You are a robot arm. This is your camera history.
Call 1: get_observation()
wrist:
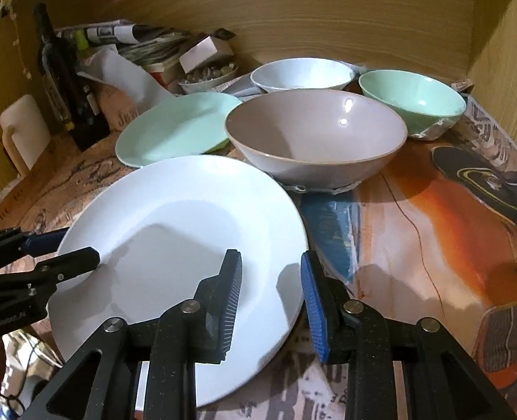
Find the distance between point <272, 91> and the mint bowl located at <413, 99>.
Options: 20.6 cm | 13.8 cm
20.6 cm
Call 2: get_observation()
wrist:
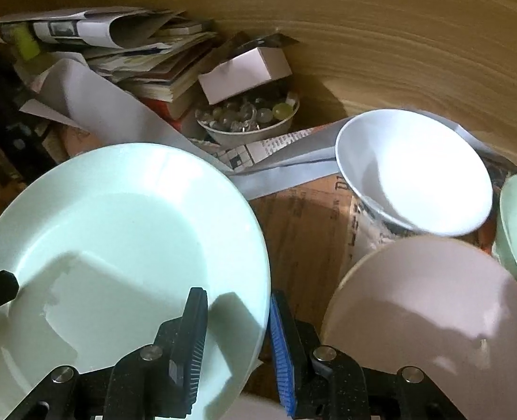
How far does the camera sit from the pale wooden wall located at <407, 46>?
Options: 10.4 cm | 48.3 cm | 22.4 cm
22.4 cm
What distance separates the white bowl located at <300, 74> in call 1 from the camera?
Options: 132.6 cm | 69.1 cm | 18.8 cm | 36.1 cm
36.1 cm
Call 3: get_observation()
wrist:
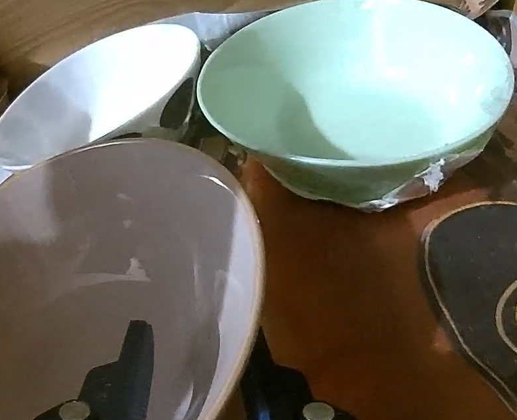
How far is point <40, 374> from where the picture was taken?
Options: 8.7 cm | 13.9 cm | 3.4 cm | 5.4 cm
13.9 cm
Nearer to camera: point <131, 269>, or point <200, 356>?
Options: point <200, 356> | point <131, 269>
point <200, 356>
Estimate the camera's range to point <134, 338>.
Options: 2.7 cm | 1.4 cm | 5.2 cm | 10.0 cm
10.0 cm
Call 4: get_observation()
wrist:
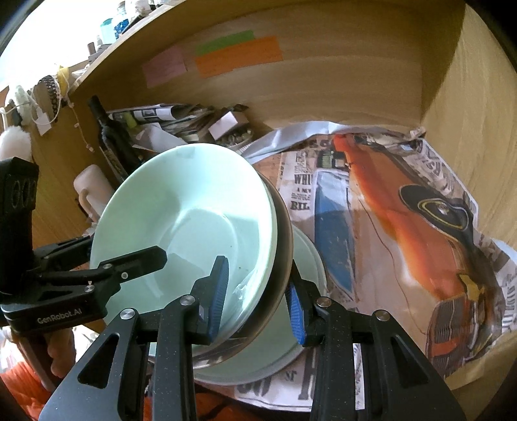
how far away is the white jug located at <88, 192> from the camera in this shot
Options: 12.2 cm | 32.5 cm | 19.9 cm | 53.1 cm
32.5 cm
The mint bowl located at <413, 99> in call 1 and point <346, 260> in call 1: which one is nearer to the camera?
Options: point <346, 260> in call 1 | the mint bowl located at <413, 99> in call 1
point <346, 260> in call 1
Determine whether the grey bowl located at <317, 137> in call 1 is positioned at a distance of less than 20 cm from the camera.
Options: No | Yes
No
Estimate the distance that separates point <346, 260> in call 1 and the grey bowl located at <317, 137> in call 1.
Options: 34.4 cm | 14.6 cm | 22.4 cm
14.6 cm
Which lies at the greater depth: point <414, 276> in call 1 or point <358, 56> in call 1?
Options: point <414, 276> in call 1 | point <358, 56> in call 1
point <358, 56> in call 1
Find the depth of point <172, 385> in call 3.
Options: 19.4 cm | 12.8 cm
12.8 cm
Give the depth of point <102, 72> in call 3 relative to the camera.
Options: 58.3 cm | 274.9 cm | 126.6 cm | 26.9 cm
26.9 cm
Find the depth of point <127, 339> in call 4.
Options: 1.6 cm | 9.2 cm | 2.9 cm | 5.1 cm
5.1 cm
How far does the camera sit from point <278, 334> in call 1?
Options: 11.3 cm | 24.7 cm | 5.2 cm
11.3 cm
